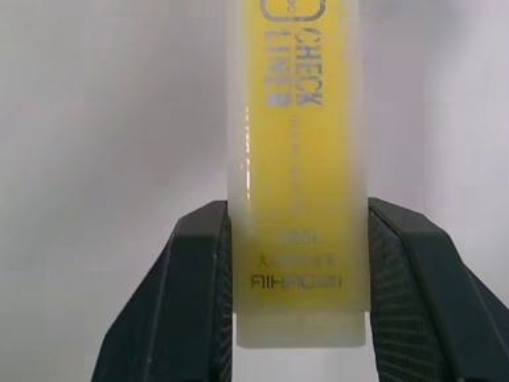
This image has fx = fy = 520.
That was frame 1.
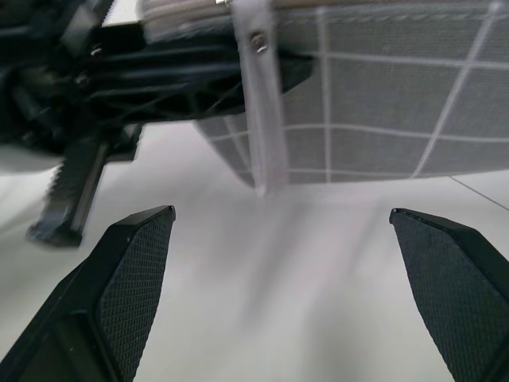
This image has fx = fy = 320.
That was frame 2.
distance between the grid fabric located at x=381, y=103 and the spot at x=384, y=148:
3cm
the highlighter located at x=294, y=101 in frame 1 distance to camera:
9cm
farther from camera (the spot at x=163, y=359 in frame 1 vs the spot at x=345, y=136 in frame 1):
the spot at x=345, y=136 in frame 1
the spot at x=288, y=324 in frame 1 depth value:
9cm
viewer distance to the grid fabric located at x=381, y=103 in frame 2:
13cm
